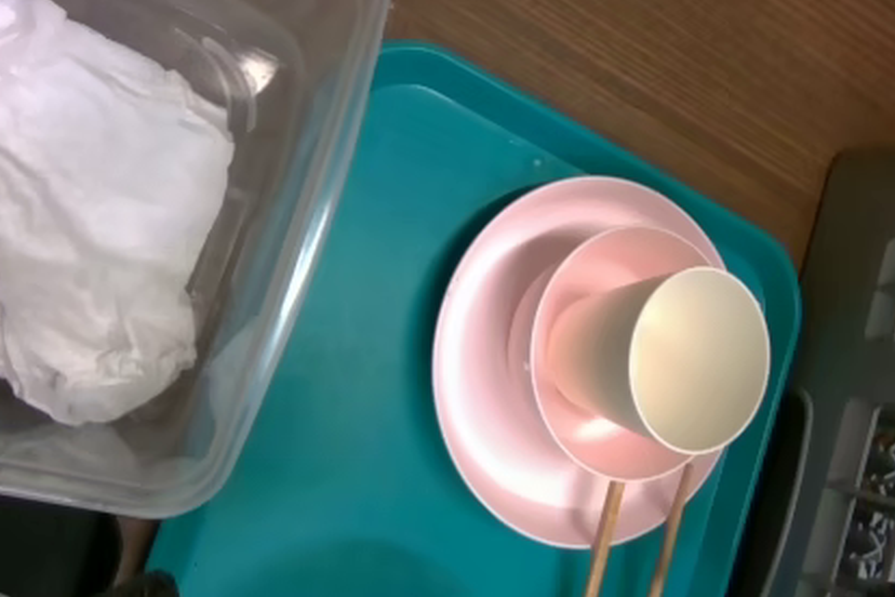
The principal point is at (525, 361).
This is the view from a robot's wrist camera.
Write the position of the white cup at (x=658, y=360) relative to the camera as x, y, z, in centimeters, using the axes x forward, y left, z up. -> (28.0, -5.3, 0.1)
